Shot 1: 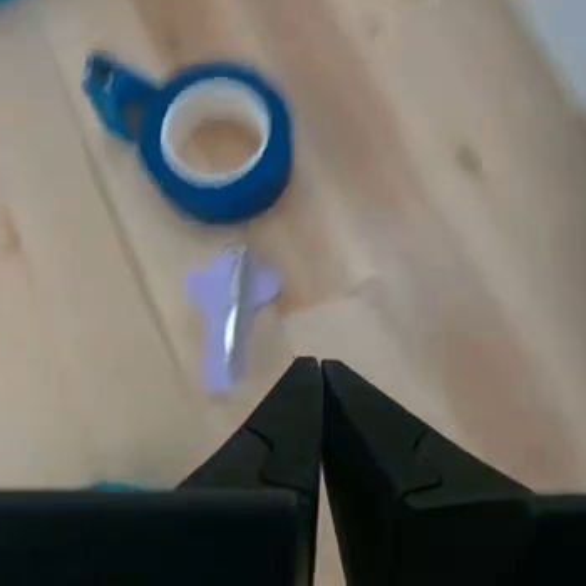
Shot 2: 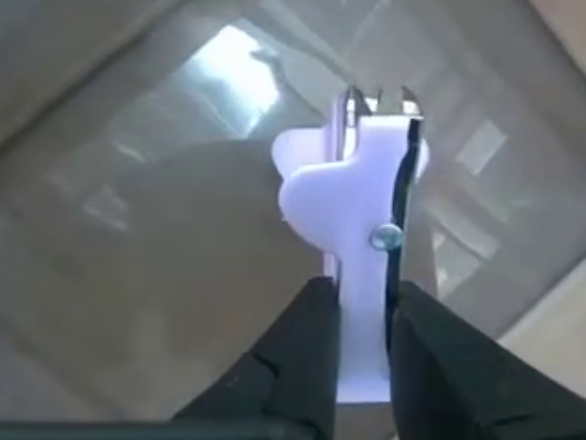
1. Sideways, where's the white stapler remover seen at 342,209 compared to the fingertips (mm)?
Should be 4 millimeters left.
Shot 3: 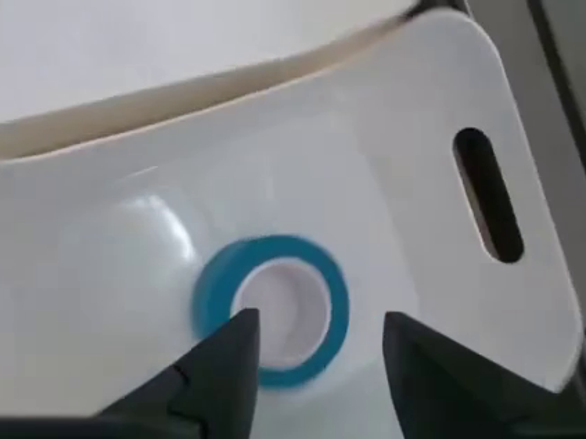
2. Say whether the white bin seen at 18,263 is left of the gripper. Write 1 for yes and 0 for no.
1
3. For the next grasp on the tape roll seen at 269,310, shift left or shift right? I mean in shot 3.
Left for the tape roll seen at 269,310.
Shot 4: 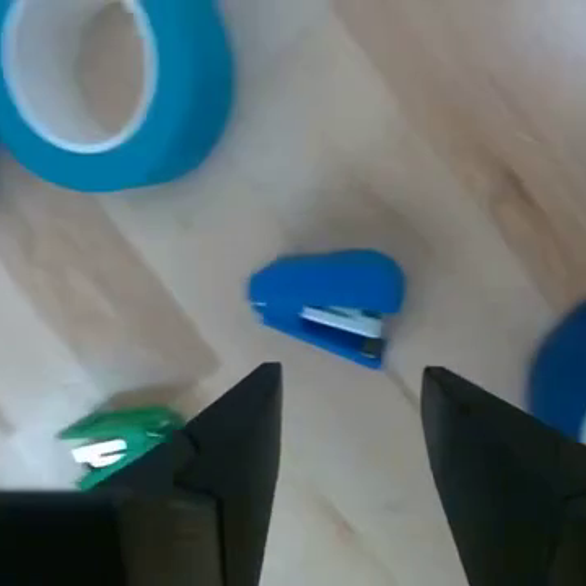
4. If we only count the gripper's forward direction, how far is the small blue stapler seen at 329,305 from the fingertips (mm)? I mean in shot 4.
31 millimeters or so.
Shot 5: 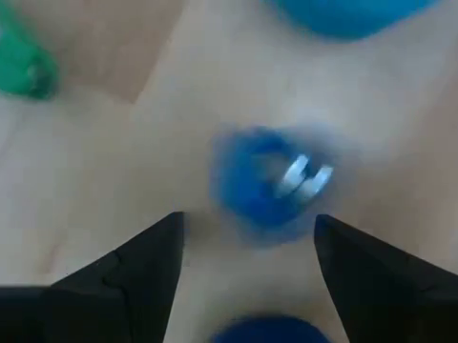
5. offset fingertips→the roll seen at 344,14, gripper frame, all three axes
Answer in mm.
Travel 24 millimeters right, 67 millimeters up and 0 millimeters back.
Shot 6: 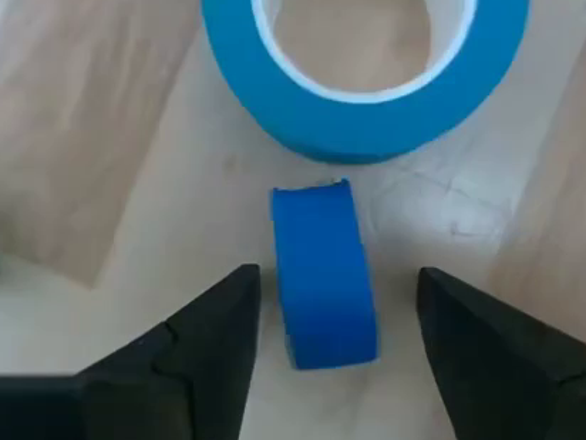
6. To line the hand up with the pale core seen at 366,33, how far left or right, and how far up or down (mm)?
About 5 millimeters right and 55 millimeters up.
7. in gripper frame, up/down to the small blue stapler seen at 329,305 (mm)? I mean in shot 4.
The small blue stapler seen at 329,305 is 6 millimeters up.
